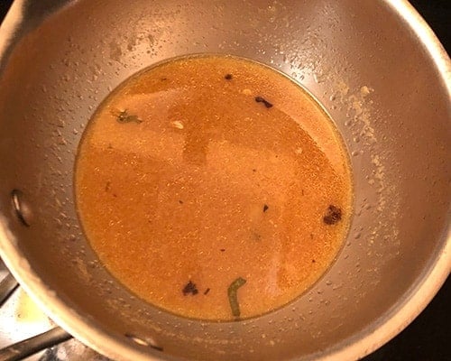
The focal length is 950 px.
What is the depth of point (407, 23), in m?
0.429
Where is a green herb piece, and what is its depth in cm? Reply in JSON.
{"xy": [234, 296], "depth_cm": 43.3}
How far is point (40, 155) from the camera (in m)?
0.431
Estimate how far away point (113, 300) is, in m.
0.416
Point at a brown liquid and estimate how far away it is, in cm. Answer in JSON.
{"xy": [213, 186], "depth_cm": 45.8}
